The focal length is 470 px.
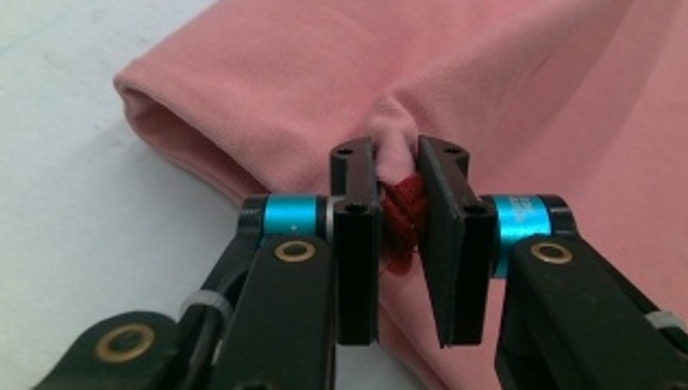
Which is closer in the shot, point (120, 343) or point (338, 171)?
point (120, 343)

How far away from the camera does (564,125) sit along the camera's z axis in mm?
172

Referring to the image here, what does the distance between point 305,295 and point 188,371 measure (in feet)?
0.055

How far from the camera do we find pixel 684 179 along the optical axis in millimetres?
166

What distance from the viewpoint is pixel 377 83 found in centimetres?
15.5

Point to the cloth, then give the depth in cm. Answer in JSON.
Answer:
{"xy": [501, 53], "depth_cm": 16.0}

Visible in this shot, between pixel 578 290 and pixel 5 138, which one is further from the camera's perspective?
pixel 5 138

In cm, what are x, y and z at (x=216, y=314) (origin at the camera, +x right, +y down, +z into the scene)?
(-1.8, 1.7, 6.7)

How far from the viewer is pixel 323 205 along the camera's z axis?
8.6 cm

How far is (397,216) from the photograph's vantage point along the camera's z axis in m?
0.101

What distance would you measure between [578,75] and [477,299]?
14.1 centimetres

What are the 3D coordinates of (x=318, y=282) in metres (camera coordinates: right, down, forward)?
(-0.003, 0.012, 0.066)

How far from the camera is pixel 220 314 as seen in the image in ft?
0.220

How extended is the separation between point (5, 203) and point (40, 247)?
0.018 m

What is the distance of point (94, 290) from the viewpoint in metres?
0.126

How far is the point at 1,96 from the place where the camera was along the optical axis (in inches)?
5.96

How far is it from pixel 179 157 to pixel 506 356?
103 millimetres

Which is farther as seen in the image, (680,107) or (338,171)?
(680,107)
